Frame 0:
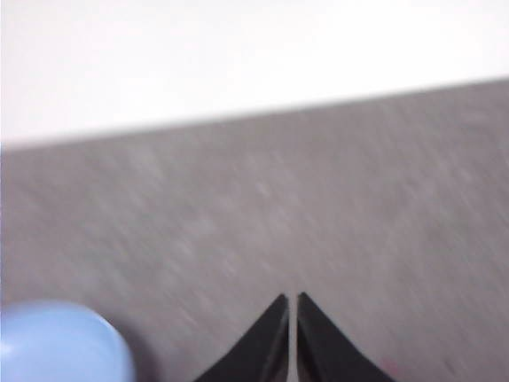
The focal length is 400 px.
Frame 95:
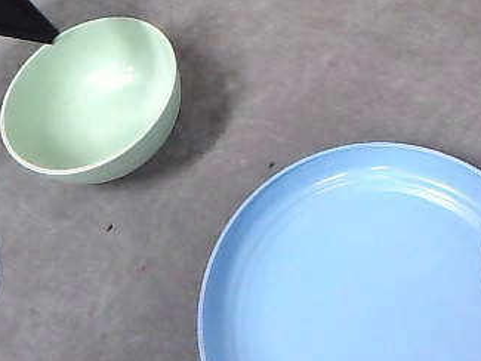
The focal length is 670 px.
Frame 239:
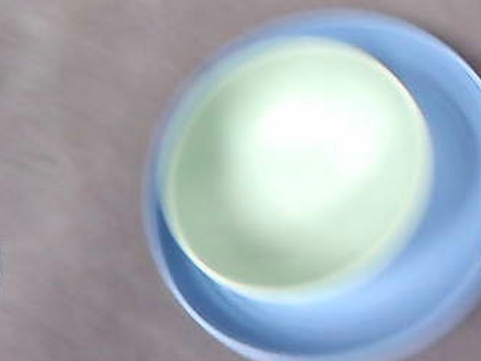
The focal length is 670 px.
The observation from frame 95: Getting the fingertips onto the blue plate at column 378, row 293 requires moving 78 millimetres right, 177 millimetres down and 213 millimetres forward.
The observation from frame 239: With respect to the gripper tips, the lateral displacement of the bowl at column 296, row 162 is 32 millimetres right.
